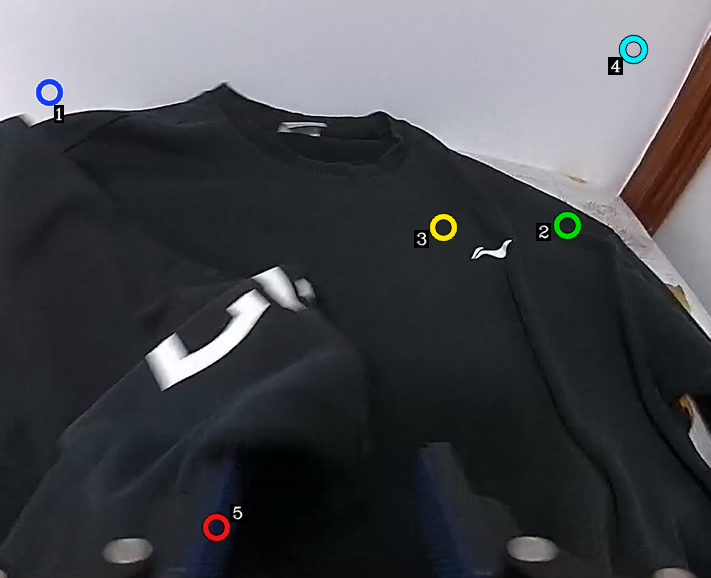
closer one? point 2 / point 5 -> Point 5.
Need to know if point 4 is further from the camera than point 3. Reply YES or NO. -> YES.
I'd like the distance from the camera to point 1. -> ~13.7 inches.
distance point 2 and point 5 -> ~15.9 inches.
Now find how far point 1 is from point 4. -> ~22.8 inches.
